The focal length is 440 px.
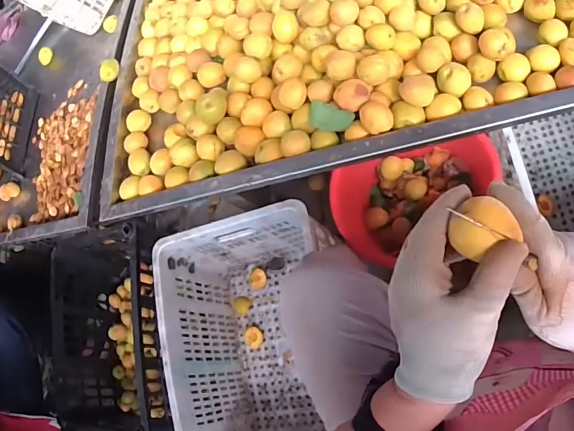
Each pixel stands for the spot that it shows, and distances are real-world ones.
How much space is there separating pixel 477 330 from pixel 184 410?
0.692 m

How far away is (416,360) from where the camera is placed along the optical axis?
253 mm

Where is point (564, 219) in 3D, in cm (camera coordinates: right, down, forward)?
(58.8, 2.5, 79.5)

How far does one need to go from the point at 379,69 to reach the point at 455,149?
36.4cm

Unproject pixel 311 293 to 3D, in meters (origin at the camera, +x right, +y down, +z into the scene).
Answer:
(0.026, 0.087, 0.482)

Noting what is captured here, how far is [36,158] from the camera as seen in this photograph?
3.097ft

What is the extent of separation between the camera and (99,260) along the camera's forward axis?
42.83 inches

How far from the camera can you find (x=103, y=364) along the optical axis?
1.119 meters

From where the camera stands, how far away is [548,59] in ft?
1.605

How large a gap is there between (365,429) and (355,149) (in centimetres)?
36.1

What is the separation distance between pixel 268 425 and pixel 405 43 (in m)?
0.849

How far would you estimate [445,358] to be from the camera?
9.52 inches

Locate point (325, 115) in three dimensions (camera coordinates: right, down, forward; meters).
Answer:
(0.052, -0.137, 0.585)

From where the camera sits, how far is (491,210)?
0.797 feet

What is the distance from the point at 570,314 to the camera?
0.246 meters

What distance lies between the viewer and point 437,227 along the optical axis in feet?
0.871
